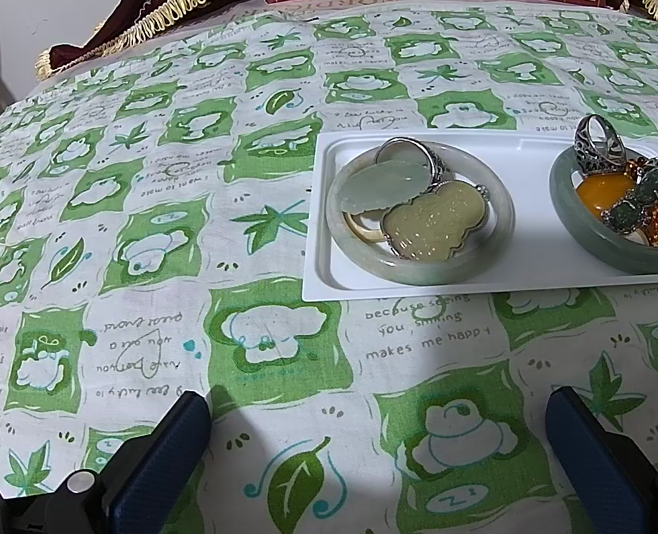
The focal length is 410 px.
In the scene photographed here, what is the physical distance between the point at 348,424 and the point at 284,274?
5.6 centimetres

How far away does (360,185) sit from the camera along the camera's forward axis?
0.15m

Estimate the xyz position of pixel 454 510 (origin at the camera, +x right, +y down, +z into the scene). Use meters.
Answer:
(0.031, 0.064, 0.090)

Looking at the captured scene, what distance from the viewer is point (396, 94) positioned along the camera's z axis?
204 millimetres

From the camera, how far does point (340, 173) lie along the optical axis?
0.16 meters

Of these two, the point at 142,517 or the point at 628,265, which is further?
the point at 628,265

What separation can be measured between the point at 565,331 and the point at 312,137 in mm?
135

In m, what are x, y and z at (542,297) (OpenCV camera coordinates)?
(0.072, 0.010, 0.126)

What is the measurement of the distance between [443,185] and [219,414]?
0.368 feet

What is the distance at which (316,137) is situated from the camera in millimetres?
185

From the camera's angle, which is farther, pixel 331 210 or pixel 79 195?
pixel 79 195

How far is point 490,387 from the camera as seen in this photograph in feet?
0.36

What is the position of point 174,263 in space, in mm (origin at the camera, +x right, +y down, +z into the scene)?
(-59, -2, 149)

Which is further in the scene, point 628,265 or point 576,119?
point 576,119

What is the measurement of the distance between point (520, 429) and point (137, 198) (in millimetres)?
181

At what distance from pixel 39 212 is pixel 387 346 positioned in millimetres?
201

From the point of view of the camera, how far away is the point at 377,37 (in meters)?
0.26

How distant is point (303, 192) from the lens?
163 millimetres

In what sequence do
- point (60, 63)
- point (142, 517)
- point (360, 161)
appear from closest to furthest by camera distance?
point (142, 517) < point (360, 161) < point (60, 63)

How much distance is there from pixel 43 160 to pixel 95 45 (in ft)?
0.83

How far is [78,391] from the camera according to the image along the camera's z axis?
120mm

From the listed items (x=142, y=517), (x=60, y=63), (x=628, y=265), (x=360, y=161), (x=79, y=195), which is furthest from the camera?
(x=60, y=63)

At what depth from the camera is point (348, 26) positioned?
277 mm
